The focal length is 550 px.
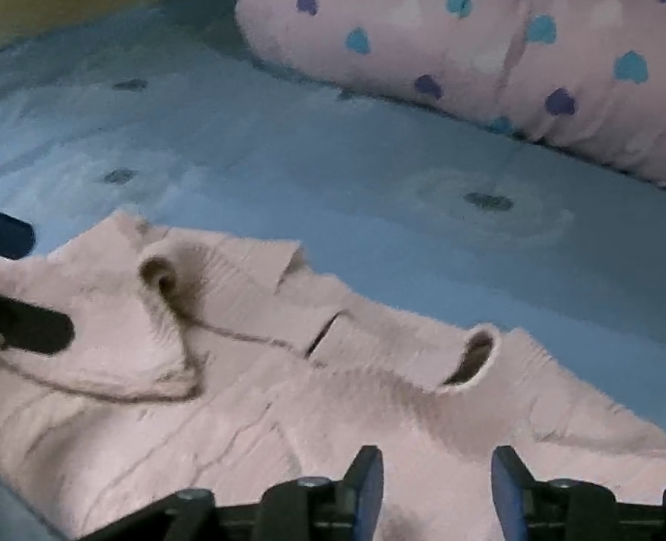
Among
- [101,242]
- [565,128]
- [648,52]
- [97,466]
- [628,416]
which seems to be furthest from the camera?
[565,128]

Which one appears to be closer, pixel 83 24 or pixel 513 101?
pixel 513 101

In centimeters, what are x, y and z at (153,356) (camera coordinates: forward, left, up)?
(23.9, 8.2, -3.7)

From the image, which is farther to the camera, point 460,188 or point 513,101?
point 513,101

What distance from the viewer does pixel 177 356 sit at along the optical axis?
236 mm

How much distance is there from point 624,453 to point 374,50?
0.652 meters

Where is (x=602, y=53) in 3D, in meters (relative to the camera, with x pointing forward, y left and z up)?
(0.573, -0.311, 0.272)

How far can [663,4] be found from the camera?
1.741 feet

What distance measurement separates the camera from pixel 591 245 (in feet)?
1.545

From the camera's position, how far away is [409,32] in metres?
0.697

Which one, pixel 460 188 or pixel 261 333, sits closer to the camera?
pixel 261 333

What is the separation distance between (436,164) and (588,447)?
1.387 feet

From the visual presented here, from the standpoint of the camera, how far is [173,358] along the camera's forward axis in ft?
0.774

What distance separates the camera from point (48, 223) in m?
0.411

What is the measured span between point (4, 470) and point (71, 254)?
0.595 ft

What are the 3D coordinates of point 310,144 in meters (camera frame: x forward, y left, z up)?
(0.615, 0.028, 0.142)

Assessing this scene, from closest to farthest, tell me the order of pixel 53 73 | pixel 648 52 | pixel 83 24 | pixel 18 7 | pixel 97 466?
pixel 97 466 < pixel 648 52 < pixel 53 73 < pixel 18 7 < pixel 83 24

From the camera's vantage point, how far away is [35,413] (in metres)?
0.218

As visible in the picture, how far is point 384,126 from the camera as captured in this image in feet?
2.293

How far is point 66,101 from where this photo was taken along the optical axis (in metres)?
0.718

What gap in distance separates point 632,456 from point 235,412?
186mm

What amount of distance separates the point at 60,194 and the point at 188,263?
0.846 ft

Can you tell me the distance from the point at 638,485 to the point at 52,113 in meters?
0.766
